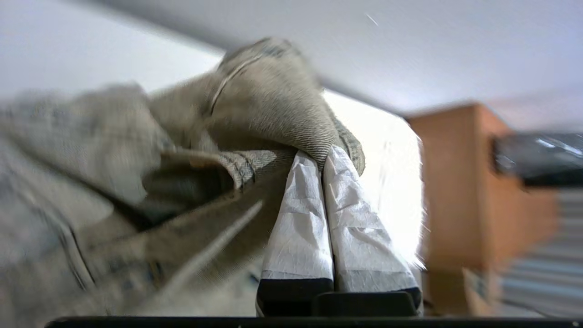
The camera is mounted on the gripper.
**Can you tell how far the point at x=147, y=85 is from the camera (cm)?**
approximately 29.7 centimetres

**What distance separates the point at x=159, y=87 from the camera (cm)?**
approximately 30.5 centimetres

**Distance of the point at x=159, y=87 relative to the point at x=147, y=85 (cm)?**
approximately 1.1 centimetres

